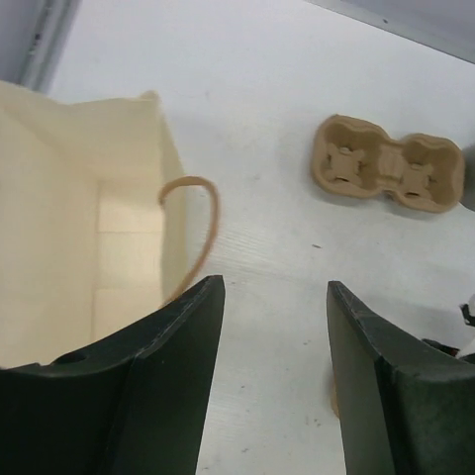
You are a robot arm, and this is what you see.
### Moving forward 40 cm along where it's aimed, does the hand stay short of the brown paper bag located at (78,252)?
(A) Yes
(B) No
(B)

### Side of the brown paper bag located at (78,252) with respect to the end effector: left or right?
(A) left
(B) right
(A)

